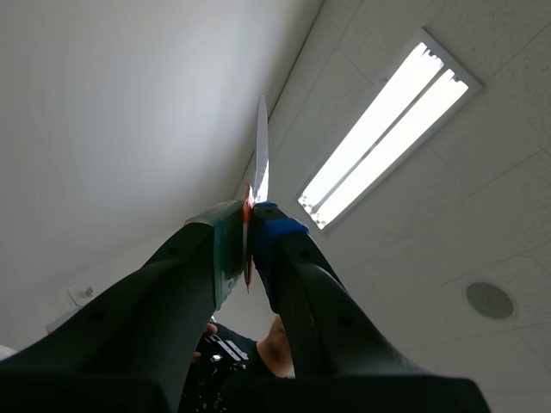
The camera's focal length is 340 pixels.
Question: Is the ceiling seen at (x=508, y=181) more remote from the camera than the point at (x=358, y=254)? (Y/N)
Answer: N

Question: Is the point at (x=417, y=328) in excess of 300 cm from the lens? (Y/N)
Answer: N

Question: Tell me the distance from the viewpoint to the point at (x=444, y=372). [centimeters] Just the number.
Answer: 181.6

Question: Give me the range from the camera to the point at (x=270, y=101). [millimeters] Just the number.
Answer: 1860

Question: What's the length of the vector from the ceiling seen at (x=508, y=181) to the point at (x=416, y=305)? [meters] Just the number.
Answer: 0.841

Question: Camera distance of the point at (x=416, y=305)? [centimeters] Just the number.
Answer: 177.5

